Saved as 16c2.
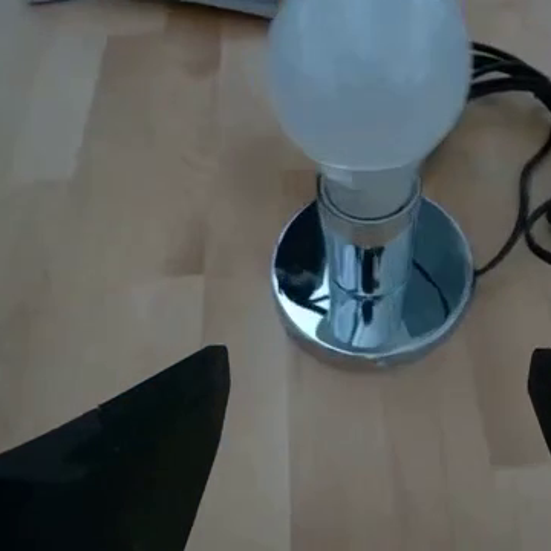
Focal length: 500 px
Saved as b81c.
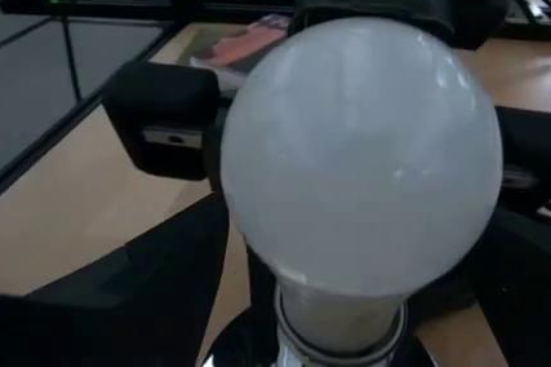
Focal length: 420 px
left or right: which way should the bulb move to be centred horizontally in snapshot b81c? left
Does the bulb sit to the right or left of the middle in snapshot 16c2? right
